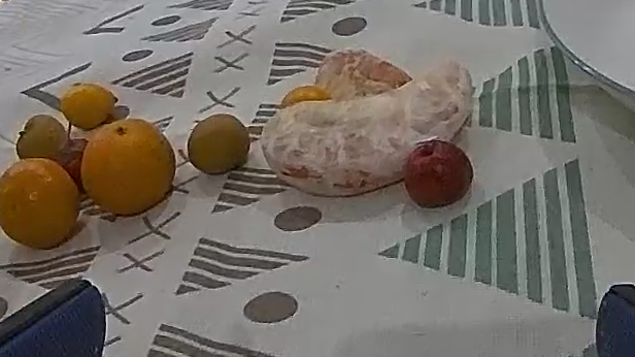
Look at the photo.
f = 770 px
**Question:** To shift a zoomed-in viewing window from the green fruit at 218,142 over to the peeled citrus at 367,125, would the window move right or left? Format: JSON
**Answer:** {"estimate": "right"}

**Question:** Because of the red fruit at 439,173, which side of the frame is the safe lane, right or left? Format: JSON
**Answer:** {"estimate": "left"}

**Question:** If you rotated the image a full 360 degrees, which side of the red fruit at 439,173 would the small yellow fruit at 305,96 be on, right or left? Format: JSON
**Answer:** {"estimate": "left"}

**Question:** If this image were rotated a full 360 degrees, on which side of the green fruit at 218,142 would the peeled citrus at 367,125 be, right or left? Format: JSON
**Answer:** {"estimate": "right"}

